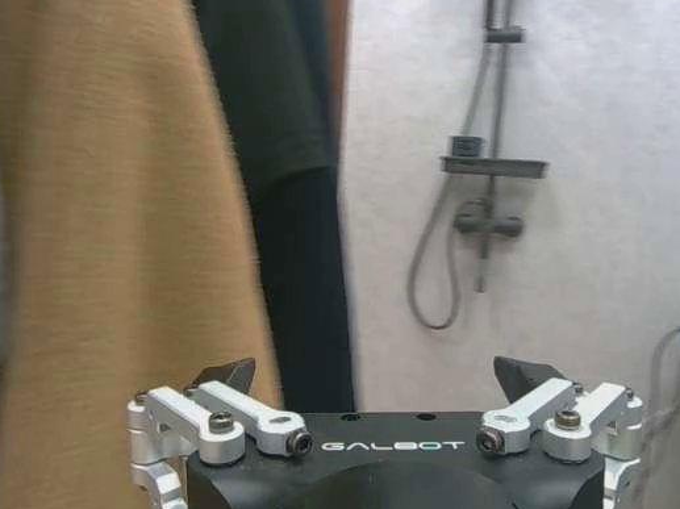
closer to camera (pixel column 45, row 116 vs pixel column 554, row 107):
pixel column 45, row 116
depth reading for pixel column 629, row 218 (m):
1.4
deeper of pixel column 676, row 149 and pixel column 20, row 204:
pixel column 676, row 149
pixel column 518, row 58 depth (m):
1.5
camera range to pixel column 622, row 46 (m):
1.4
estimated 3D distance, pixel column 676, row 149 to pixel column 518, row 58 (m):
0.5
point-to-point distance pixel column 629, row 218–pixel column 45, row 116 (m):
1.5
